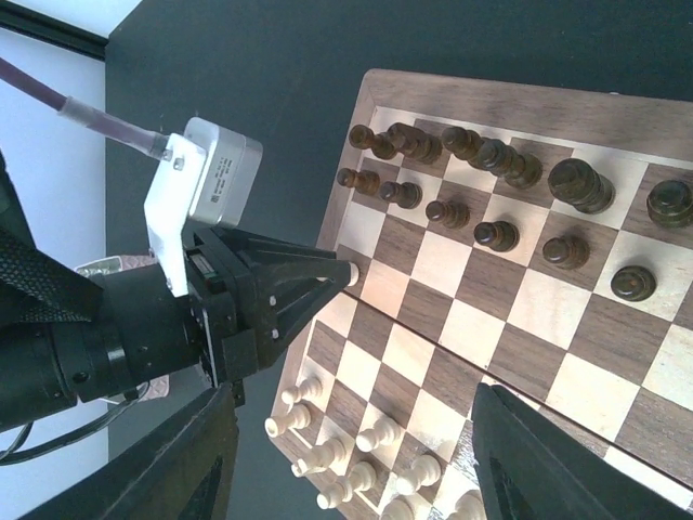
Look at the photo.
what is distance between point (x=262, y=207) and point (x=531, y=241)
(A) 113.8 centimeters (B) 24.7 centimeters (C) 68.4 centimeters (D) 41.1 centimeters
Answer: (B) 24.7 centimeters
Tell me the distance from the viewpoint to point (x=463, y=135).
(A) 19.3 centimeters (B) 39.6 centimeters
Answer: (A) 19.3 centimeters
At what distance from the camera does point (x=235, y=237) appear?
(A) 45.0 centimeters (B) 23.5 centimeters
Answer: (B) 23.5 centimeters
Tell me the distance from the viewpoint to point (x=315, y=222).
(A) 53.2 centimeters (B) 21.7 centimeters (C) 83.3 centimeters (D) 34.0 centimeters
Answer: (D) 34.0 centimeters
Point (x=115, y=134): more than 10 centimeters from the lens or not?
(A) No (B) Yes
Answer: (B) Yes
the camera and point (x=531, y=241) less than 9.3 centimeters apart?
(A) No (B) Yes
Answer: (A) No
